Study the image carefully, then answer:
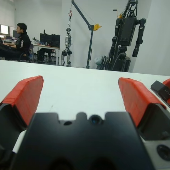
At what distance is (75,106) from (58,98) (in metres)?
0.054

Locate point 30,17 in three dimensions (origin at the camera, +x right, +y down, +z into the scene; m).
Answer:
(-1.467, -1.831, 2.899)

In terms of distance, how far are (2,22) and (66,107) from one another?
4.414 m

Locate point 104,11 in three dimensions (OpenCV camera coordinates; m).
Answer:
(0.351, -1.334, 2.005)

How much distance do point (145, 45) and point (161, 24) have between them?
0.380 metres

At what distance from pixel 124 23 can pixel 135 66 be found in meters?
1.018

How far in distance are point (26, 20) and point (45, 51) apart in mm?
1224

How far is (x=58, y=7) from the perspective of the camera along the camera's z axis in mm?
2856

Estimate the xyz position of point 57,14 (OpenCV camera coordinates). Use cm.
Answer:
(-74.8, -187.6, 290.3)

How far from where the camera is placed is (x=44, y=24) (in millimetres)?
2955

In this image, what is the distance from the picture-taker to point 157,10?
1.681 meters

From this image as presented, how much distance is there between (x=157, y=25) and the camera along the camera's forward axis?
5.732 ft

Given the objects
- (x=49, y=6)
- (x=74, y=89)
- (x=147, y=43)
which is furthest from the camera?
(x=49, y=6)

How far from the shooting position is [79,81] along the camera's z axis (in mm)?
433

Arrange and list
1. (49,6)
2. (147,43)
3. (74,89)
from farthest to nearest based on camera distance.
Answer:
(49,6) → (147,43) → (74,89)

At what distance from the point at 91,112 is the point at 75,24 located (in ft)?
6.738

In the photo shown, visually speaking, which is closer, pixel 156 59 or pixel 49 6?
pixel 156 59

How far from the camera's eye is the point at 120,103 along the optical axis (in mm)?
308

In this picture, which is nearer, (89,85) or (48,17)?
(89,85)

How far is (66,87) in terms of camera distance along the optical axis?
35.0cm

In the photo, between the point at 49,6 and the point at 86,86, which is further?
the point at 49,6

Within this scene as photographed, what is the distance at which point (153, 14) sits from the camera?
169.9 cm

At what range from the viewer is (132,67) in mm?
1929
